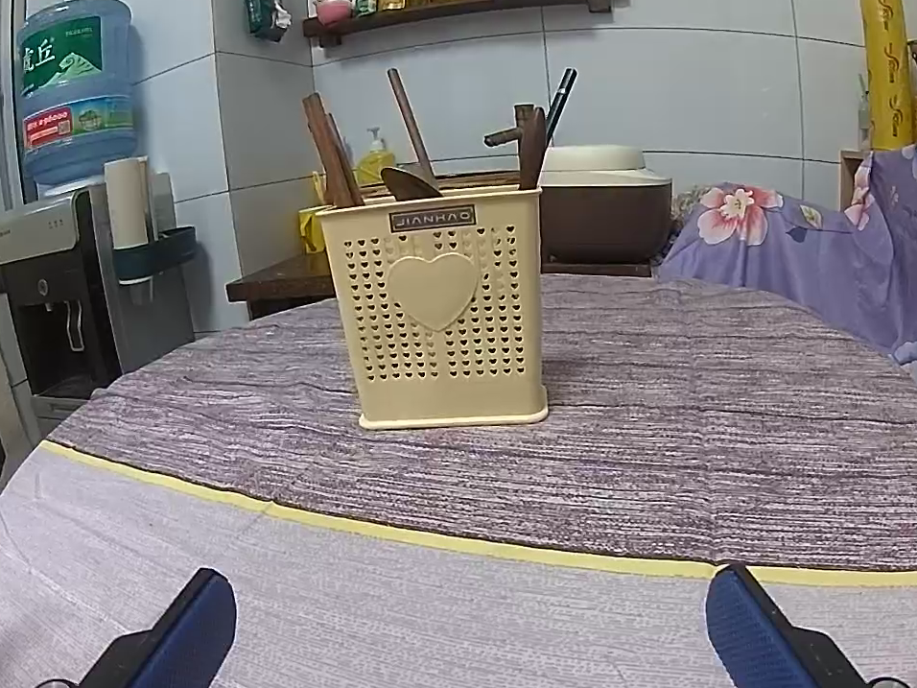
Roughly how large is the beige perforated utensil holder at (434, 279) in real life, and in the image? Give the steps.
True size ~ 13.0 cm
Edges: (340, 314), (540, 304)
Size in the image = sqrt((540 - 340)**2 + (314 - 304)**2) = 200 px
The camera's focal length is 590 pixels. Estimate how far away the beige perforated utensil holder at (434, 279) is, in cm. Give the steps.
Depth = focal length * true size / size in the image = 590 * 13.0 / 200 = 38.4 cm
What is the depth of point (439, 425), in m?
0.404
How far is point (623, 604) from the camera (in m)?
0.233
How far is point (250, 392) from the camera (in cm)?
49.8
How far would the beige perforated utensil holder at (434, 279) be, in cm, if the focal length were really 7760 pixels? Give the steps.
Depth = focal length * true size / size in the image = 7760 * 13.0 / 200 = 504.4 cm
